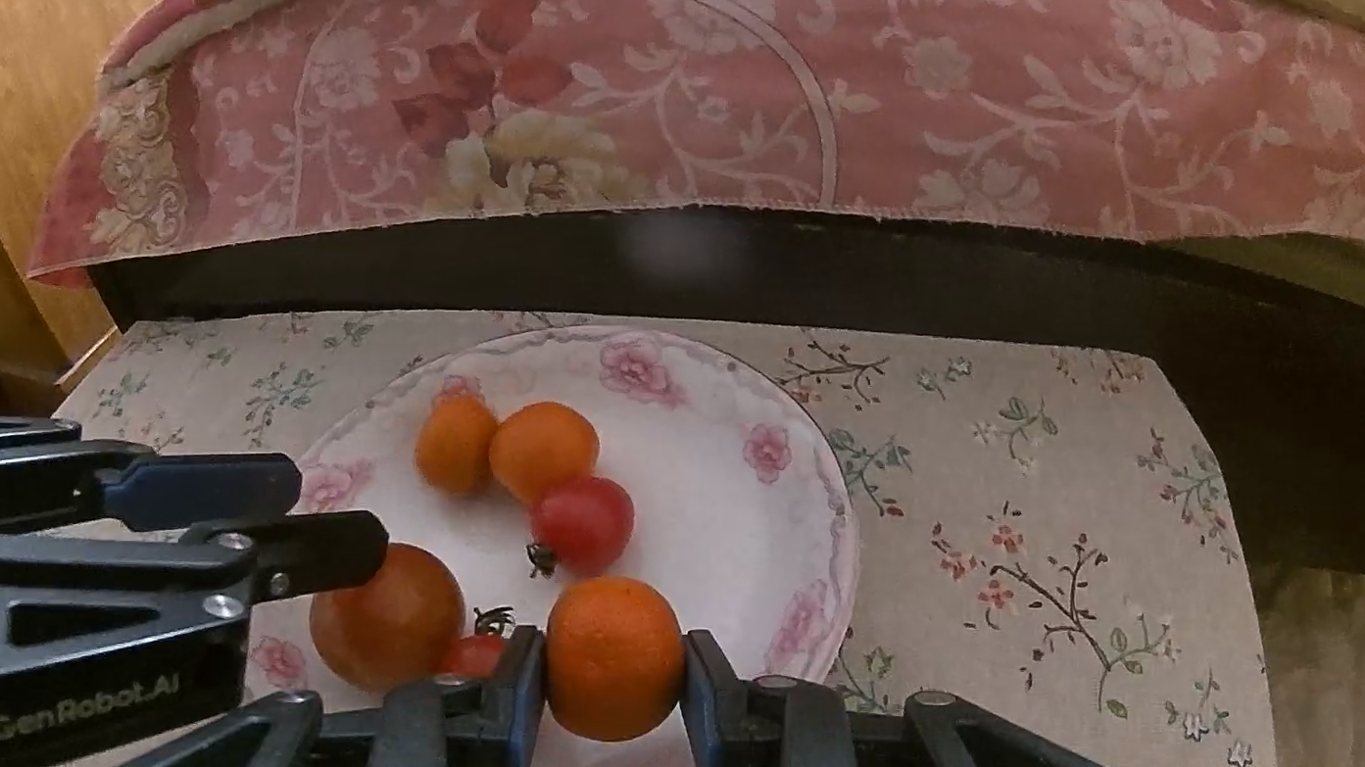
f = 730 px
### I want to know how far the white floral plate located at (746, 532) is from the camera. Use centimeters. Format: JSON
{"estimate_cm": 18.8}

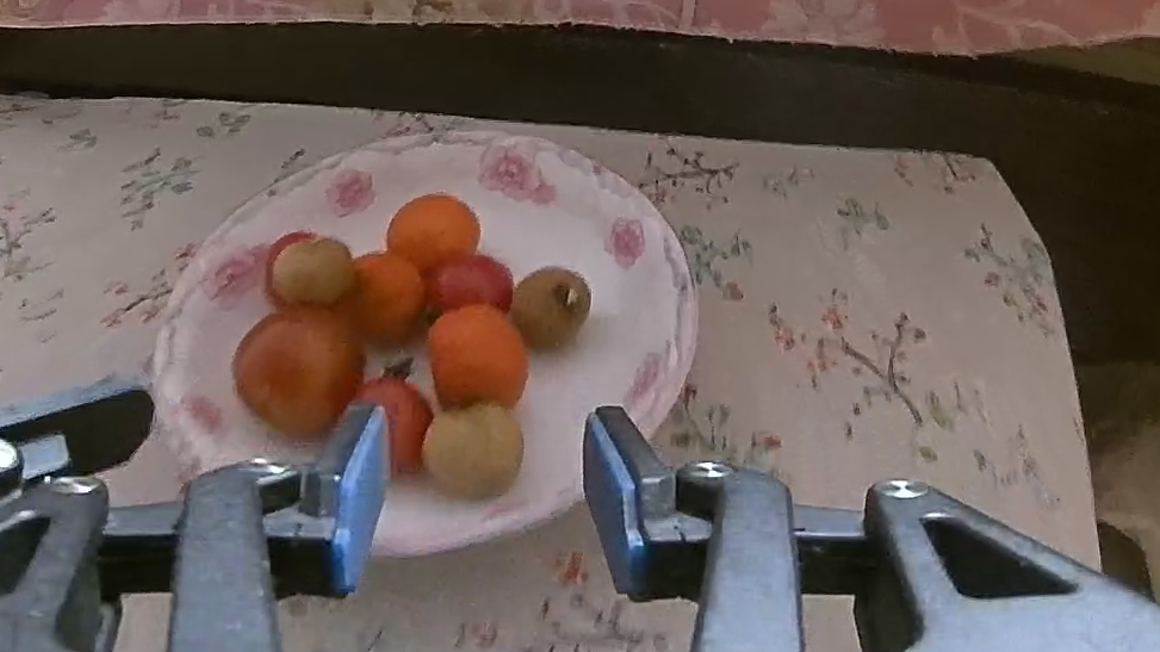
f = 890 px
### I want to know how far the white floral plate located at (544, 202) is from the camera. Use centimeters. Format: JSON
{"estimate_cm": 30.6}

